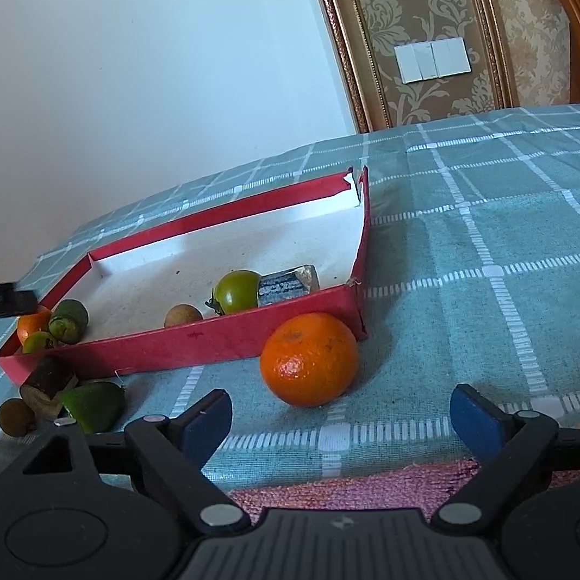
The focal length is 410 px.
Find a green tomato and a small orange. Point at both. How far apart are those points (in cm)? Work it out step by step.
Green tomato: pixel (235, 292), depth ≈ 23.8 cm
Small orange: pixel (307, 363), depth ≈ 16.9 cm
Gap in the image plane ≈ 5.8 cm
Depth gap = 23.8 - 16.9 = 6.9 cm
Straight-line distance = sqrt(gap in the image plane^2 + depth gap^2) = sqrt(5.8^2 + 6.9^2) = 9.0 cm
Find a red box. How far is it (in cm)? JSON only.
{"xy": [317, 221], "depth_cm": 35.9}
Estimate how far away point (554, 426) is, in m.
0.08
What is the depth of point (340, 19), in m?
0.71
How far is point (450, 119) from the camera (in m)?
0.60
